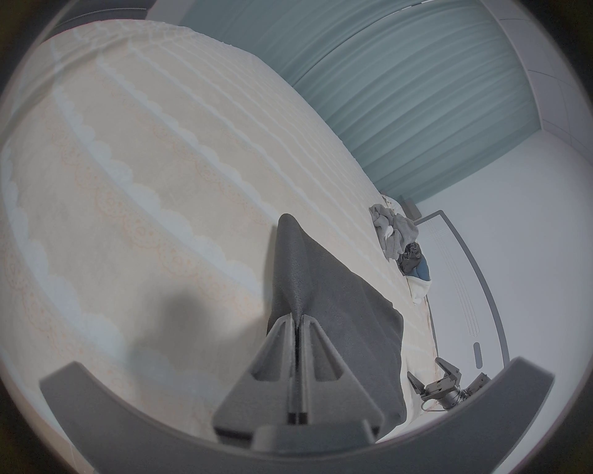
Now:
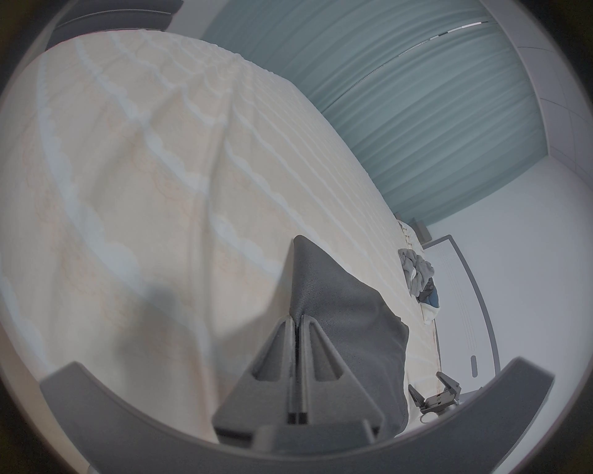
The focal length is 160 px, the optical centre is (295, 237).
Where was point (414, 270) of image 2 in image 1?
[390, 228]
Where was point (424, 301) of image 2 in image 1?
[410, 273]
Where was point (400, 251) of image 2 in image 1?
[372, 207]
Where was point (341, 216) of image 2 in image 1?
[225, 106]
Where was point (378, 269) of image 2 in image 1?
[297, 182]
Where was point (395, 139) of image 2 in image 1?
[373, 108]
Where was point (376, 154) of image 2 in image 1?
[354, 124]
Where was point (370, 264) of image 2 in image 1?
[270, 163]
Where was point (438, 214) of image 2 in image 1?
[427, 190]
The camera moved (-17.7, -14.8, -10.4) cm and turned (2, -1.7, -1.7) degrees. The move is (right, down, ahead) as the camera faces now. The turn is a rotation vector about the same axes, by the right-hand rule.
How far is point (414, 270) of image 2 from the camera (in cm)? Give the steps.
Match in image 1: (390, 228)
Lens distortion: too large to triangulate
Depth ≈ 57.7 cm
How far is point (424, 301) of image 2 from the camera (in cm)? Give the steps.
Match in image 1: (410, 273)
Lens distortion: too large to triangulate
Depth ≈ 66.5 cm
